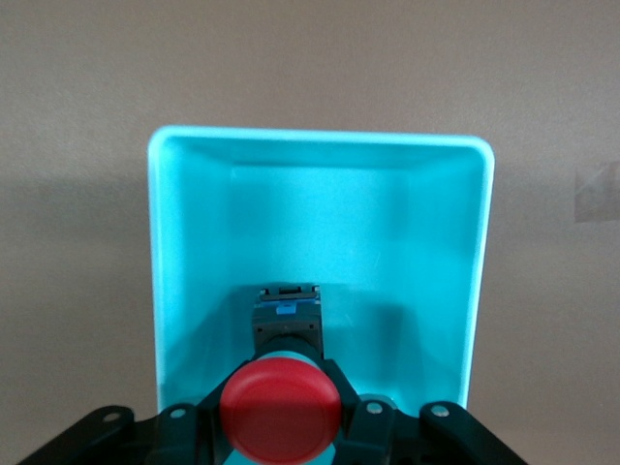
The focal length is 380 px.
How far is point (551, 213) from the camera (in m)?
0.188
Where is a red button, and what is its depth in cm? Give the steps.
Pixel: (281, 411)
Endpoints: (219, 410), (341, 410)
Apparent span = 341 - 219 = 122 px
Physical span ≈ 3.8 cm
Depth = focal length * physical span / apparent span = 380 * 3.8 / 122 = 11.8 cm
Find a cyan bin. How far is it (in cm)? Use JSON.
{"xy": [194, 270], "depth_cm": 15.1}
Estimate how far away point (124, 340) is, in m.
0.201
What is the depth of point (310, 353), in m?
0.138
